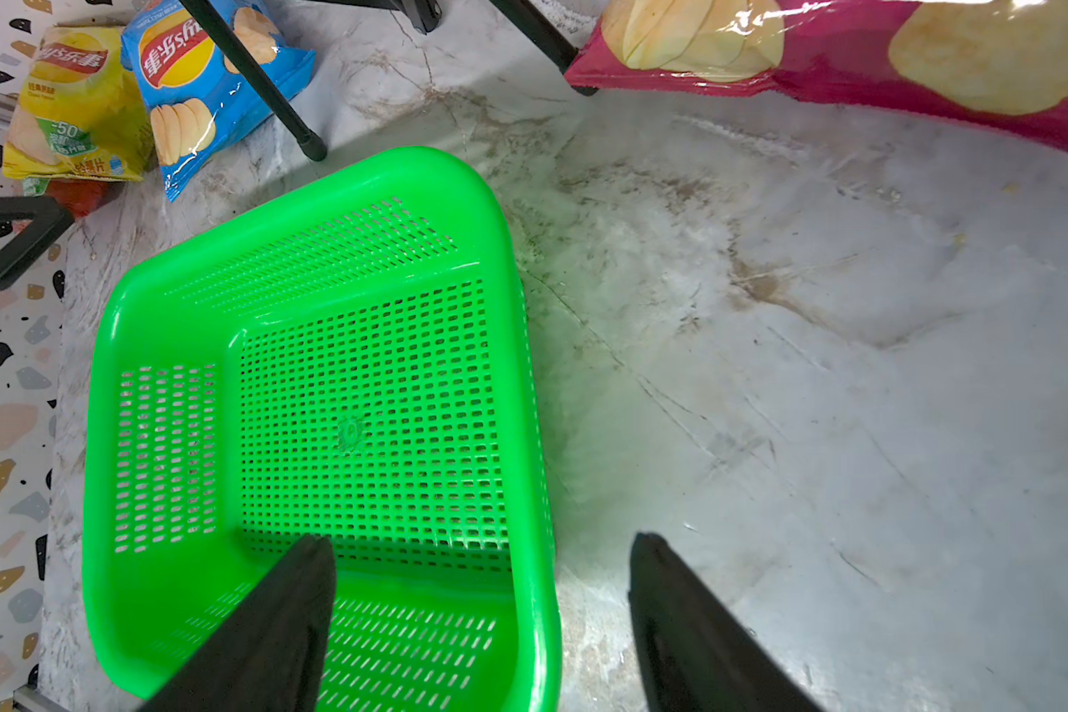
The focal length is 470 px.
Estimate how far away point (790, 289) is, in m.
0.226
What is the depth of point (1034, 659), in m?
0.175
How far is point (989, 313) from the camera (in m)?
0.191
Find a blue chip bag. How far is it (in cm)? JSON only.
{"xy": [204, 105], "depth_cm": 39.8}
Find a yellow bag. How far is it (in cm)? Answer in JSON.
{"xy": [78, 133], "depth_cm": 49.2}
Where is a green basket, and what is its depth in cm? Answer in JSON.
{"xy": [311, 378], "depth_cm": 38.1}
